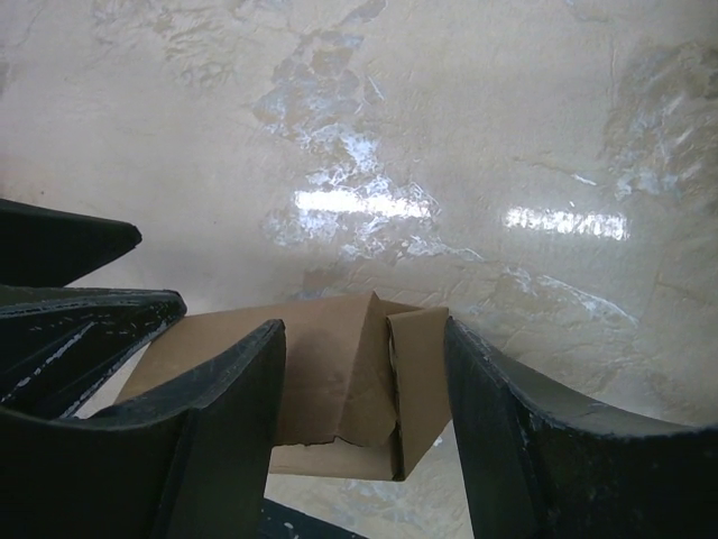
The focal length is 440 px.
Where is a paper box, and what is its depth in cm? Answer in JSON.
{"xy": [365, 399], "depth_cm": 13.8}
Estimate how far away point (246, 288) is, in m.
0.31
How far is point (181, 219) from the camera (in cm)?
33.3
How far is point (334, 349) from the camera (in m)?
0.14
